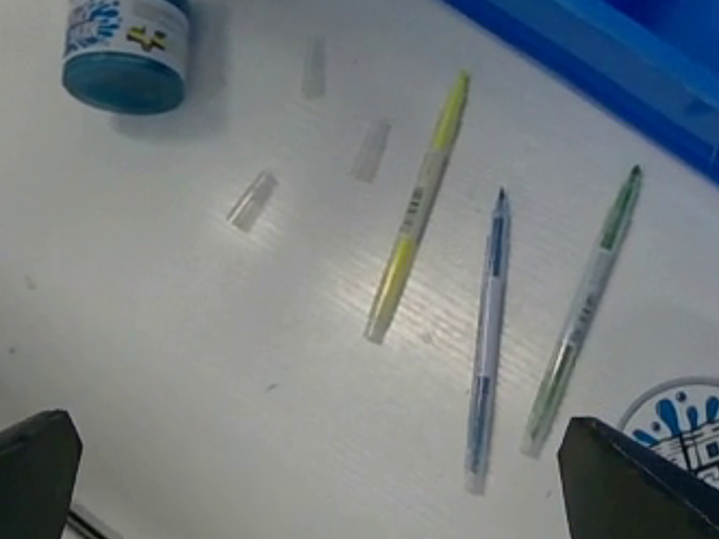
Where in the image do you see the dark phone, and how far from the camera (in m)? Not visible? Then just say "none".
none
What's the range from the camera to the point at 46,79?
0.520 m.
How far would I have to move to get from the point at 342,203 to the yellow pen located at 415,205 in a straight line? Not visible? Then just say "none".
0.041 m.
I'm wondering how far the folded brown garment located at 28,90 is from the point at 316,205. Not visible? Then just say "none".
none
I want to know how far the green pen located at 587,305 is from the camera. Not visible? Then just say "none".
0.395 m.
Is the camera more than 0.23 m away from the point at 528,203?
Yes.
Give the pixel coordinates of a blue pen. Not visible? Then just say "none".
492,337
